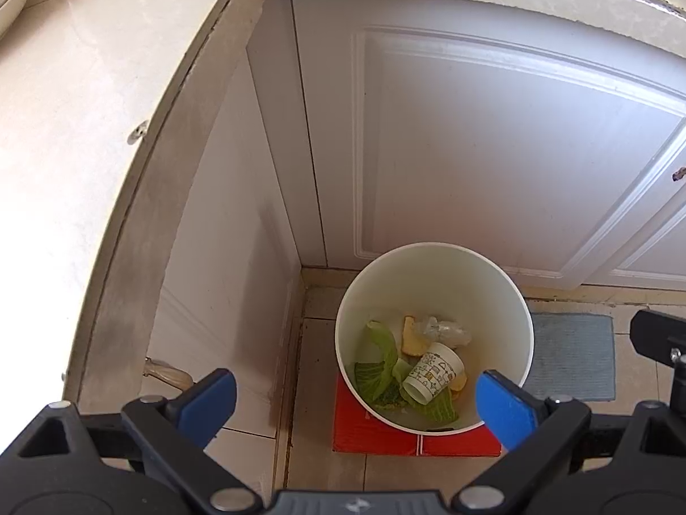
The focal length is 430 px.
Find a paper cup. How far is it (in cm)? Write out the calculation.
Location: (439, 365)
Edges: (410, 395), (453, 351)
Apparent size = √((453 − 410)² + (395 − 351)²) = 62 px
Real size ≈ 9.7 cm
Distance = focal length × real size / apparent size = 430 × 9.7 / 62 = 67.3 cm
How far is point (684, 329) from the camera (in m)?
0.113
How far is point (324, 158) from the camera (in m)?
0.596
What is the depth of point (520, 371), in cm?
48.7
